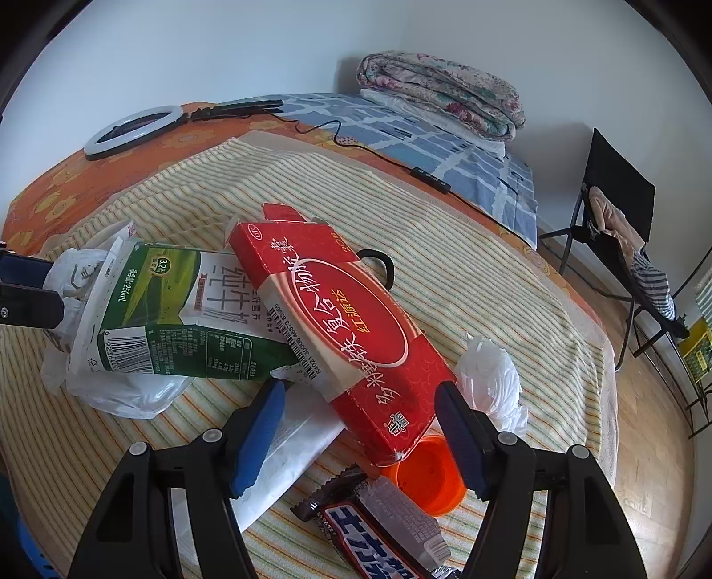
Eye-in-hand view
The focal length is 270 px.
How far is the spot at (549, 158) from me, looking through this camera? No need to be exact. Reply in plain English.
Approximately 42 inches.
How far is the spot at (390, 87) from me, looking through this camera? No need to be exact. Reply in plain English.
Approximately 34 inches.
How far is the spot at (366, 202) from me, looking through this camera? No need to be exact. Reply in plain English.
Approximately 11 inches.
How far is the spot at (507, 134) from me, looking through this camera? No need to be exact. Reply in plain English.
Approximately 32 inches.
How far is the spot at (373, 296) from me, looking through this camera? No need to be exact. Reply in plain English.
Approximately 6 inches.
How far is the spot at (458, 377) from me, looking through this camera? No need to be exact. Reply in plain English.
Approximately 6 inches.
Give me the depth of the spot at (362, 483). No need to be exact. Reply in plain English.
Approximately 4 inches.
